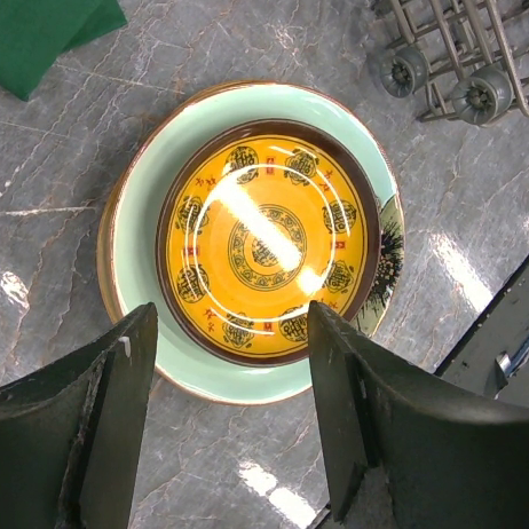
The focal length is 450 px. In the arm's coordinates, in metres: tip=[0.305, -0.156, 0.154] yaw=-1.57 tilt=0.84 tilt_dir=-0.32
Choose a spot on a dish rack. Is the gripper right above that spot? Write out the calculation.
Dish rack: at (496, 77)
Where the gripper would land: (170, 271)
Offset right in the picture ≈ 0.179 m
Offset up in the picture ≈ 0.109 m
Picture right, in the arm's axes = (cos(yaw), sin(yaw)) = (cos(-1.57), sin(-1.57)) = (0.001, -1.000)
Picture up, in the arm's axes = (-sin(yaw), cos(yaw)) = (1.000, 0.001)
Move = offset right * picture right + offset up * picture up = 0.179 * (0.001, -1.000) + 0.109 * (1.000, 0.001) = (0.109, -0.179) m
Goal = tip + move = (0.305, -0.156) + (0.109, -0.179) = (0.414, -0.335) m
Length of the move = sqrt(0.109^2 + (-0.179)^2) = 0.210 m
Lined up (within 0.02 m)? 0.210 >= 0.02, so no
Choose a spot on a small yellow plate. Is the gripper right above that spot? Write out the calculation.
Small yellow plate: at (269, 228)
Where the gripper would land: (170, 271)
Offset right in the picture ≈ 0.066 m
Offset up in the picture ≈ 0.023 m
Picture right, in the arm's axes = (cos(yaw), sin(yaw)) = (cos(-1.57), sin(-1.57)) = (0.001, -1.000)
Picture up, in the arm's axes = (-sin(yaw), cos(yaw)) = (1.000, 0.001)
Move = offset right * picture right + offset up * picture up = 0.066 * (0.001, -1.000) + 0.023 * (1.000, 0.001) = (0.023, -0.066) m
Goal = tip + move = (0.305, -0.156) + (0.023, -0.066) = (0.328, -0.222) m
Length of the move = sqrt(0.023^2 + (-0.066)^2) = 0.070 m
Lined up (within 0.02 m)? 0.070 >= 0.02, so no
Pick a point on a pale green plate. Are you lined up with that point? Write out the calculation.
Pale green plate: at (226, 105)
Where the gripper would land: (170, 271)
Offset right in the picture ≈ 0.034 m
Offset up in the picture ≈ 0.093 m
Picture right, in the arm's axes = (cos(yaw), sin(yaw)) = (cos(-1.57), sin(-1.57)) = (0.001, -1.000)
Picture up, in the arm's axes = (-sin(yaw), cos(yaw)) = (1.000, 0.001)
Move = offset right * picture right + offset up * picture up = 0.034 * (0.001, -1.000) + 0.093 * (1.000, 0.001) = (0.093, -0.034) m
Goal = tip + move = (0.305, -0.156) + (0.093, -0.034) = (0.398, -0.190) m
Length of the move = sqrt(0.093^2 + (-0.034)^2) = 0.099 m
Lined up (within 0.02 m)? 0.099 >= 0.02, so no
